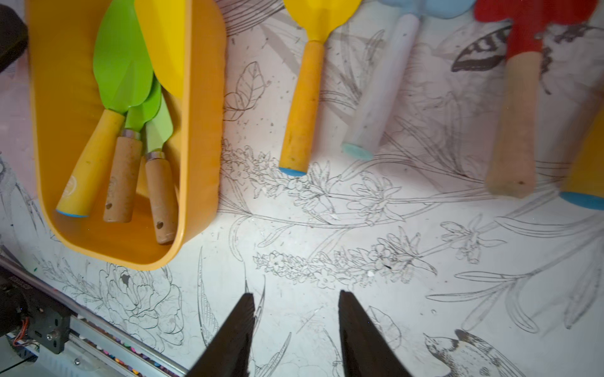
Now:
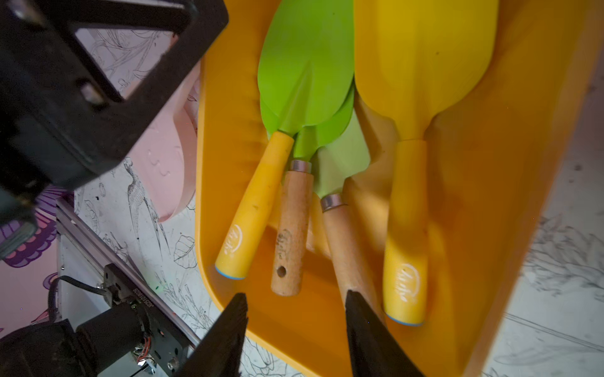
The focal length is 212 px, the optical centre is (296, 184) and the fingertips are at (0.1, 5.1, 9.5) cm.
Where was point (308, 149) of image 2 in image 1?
[136, 122]
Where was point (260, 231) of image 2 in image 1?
[96, 181]
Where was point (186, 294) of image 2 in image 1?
[64, 267]
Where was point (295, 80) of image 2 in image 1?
[123, 74]
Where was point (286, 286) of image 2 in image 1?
[112, 215]
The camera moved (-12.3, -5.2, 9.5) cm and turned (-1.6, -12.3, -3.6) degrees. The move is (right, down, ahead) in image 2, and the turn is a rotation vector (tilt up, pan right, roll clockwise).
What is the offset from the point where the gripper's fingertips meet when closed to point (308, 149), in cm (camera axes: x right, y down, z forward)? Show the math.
In image 1: (136, 122)
Lens distortion: small
Without the rotation = (136, 122) rotated by (1.6, 12.3, 3.6) degrees = (201, 116)
Disparity in x = 201 - 308 = -107 px
Pixels from centre = 201 - 296 = -95 px
Depth = (focal length · move right - pixels from centre · move ahead) / disparity = (212 · (-12.3) - (-95) · 9.5) / (-107) = (-2607.6 - (-902.5)) / (-107) = -1705.1 / (-107) = 15.9 cm
Right of the camera = (x - centre x) · depth / focal length = (308 - 296) · 15.9 / 212 = 0.9 cm
Down from the camera = (y - centre y) · depth / focal length = (149 - 184) · 15.9 / 212 = -2.6 cm
Offset = (right, down, depth) - fingertips = (0.9, -2.6, 15.9) - (0.1, 5.1, 9.5) = (0.8, -7.7, 6.4) cm
If I closed now, would that point be between the fingertips? no
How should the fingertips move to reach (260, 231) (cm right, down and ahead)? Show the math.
In image 1: (96, 181)
Lens distortion: small
Without the rotation = (96, 181) rotated by (1.6, 12.3, 3.6) degrees = (169, 167)
Disparity in x = 169 - 260 = -91 px
Pixels from centre = 169 - 296 = -127 px
Depth = (focal length · move right - pixels from centre · move ahead) / disparity = (212 · (-12.3) - (-127) · 9.5) / (-91) = (-2607.6 - (-1206.5)) / (-91) = -1401.1 / (-91) = 15.4 cm
Right of the camera ≈ -2.6 cm
Down from the camera ≈ 3.1 cm
Offset = (right, down, depth) - fingertips = (-2.6, 3.1, 15.4) - (0.1, 5.1, 9.5) = (-2.7, -2.0, 5.9) cm
If I closed now, would that point be between the fingertips? no
